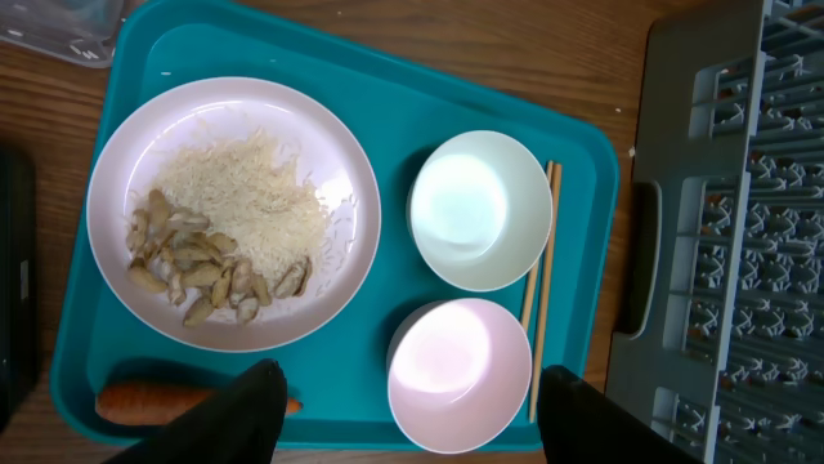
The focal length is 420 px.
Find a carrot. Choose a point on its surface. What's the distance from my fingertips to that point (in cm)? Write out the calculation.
Where the fingertips would meet: pixel (409, 381), depth ≈ 9.5 cm
Carrot: pixel (135, 404), depth ≈ 26.3 cm
Ahead = object depth - fingertip depth = 26.3 - 9.5 = 16.8 cm
Right of the fingertips ≈ -17.6 cm
Down from the fingertips ≈ 7.5 cm
Total distance = sqrt(ahead^2 + right^2 + down^2) = sqrt(16.8^2 + (-17.6)^2 + 7.5^2) = 25.5 cm
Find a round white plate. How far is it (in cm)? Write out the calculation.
Pixel: (210, 110)
Edges: (233, 77), (233, 351)
Apparent size = 351 - 77 = 274 px
Actual size ≈ 18.6 cm
Depth = focal length * actual size / apparent size = 420 * 18.6 / 274 = 28.5 cm
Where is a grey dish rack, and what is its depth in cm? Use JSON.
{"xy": [716, 375], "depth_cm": 33.2}
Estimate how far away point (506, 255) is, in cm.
34.7
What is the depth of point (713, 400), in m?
0.332
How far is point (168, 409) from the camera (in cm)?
27.1
